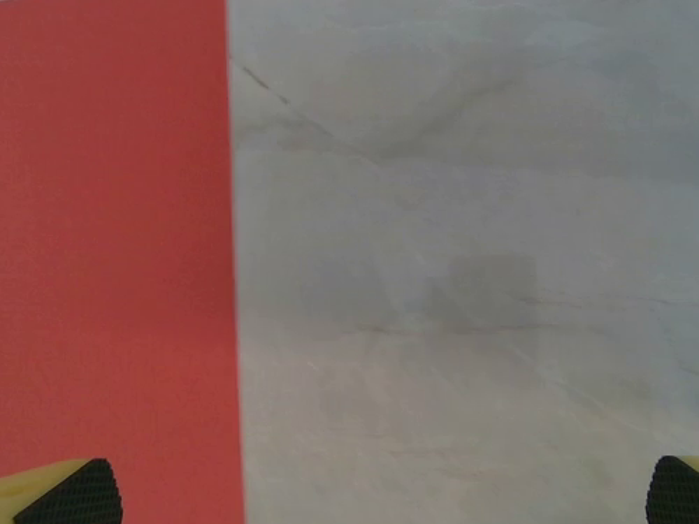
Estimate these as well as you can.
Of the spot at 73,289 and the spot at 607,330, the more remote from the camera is the spot at 73,289.
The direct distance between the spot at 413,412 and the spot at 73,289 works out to 4 inches.
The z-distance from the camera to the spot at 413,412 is 5 inches.
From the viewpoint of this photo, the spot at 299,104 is 6 inches away.
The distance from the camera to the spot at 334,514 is 6 inches.
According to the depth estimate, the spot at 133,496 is 6 inches from the camera.
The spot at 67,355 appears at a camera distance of 6 inches.
